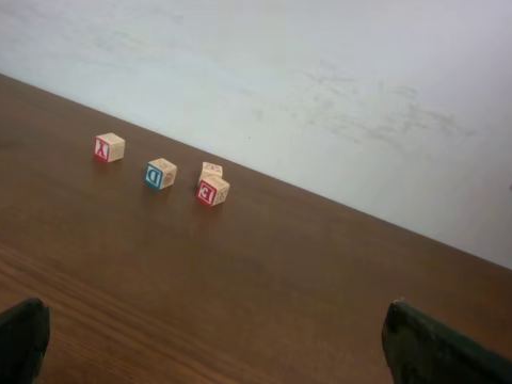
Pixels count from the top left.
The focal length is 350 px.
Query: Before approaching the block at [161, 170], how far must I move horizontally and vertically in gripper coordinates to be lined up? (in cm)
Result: left 7.4 cm, then down 9.7 cm
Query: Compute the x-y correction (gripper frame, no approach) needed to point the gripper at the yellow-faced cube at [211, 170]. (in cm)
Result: left 0.7 cm, then down 11.3 cm
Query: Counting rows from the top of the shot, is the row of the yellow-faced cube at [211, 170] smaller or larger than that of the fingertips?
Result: smaller
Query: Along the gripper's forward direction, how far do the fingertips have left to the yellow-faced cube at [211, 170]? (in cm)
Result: about 40.5 cm
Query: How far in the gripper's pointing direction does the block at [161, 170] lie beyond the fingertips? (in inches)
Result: about 14.4 in
